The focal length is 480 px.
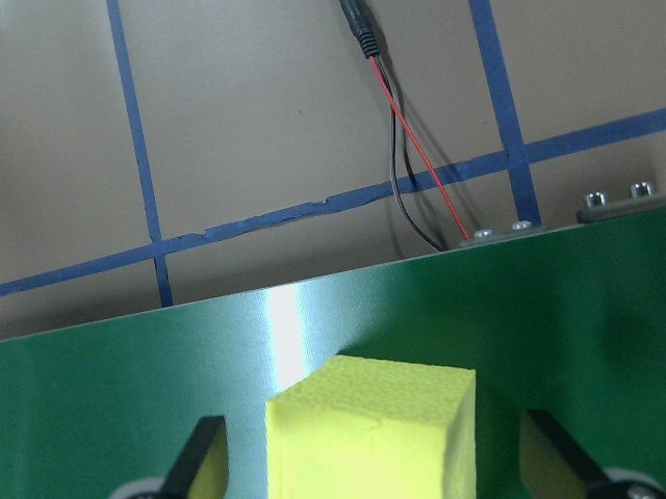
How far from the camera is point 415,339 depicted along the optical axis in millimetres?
195

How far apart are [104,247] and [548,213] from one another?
0.298 metres

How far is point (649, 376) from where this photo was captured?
0.164 m

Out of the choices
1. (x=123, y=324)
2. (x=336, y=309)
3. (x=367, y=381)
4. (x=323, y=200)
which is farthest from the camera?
(x=323, y=200)

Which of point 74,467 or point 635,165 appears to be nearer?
point 635,165

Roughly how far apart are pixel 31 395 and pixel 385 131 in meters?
0.259

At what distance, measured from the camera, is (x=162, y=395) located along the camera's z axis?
0.246 m

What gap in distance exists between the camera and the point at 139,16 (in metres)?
0.335

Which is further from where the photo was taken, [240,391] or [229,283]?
[229,283]

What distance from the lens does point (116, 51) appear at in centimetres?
34.5

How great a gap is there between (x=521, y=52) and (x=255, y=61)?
0.156m

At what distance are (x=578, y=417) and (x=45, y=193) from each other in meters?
0.389

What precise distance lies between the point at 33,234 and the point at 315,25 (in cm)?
27.6

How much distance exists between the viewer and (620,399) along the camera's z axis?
168 mm

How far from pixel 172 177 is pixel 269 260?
94 millimetres

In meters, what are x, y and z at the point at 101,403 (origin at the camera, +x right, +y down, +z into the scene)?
(-0.129, 0.085, 0.263)

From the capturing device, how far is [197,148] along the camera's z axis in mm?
318

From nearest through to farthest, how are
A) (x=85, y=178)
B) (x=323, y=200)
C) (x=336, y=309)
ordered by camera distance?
(x=336, y=309), (x=323, y=200), (x=85, y=178)

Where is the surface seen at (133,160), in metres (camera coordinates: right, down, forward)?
(-0.144, -0.062, 0.340)

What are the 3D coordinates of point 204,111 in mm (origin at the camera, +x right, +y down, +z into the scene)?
(-87, -90, 316)

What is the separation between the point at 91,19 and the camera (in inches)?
13.90

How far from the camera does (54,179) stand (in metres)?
0.371

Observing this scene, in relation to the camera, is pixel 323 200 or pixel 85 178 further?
pixel 85 178
